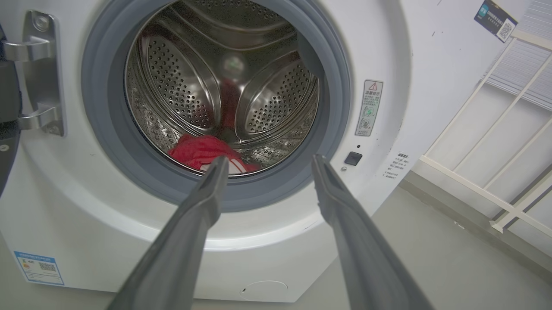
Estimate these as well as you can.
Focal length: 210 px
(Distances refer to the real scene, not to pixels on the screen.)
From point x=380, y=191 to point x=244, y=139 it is 19.3 inches.
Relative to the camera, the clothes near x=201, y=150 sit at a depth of 19.2 inches.
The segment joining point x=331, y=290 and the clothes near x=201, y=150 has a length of 23.3 inches.
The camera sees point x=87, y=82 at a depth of 9.3 inches.
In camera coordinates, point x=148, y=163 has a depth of 13.1 inches.
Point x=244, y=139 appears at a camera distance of 29.4 inches.
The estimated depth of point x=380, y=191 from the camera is 14.3 inches.
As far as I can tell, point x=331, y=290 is 26.0 inches from the camera.
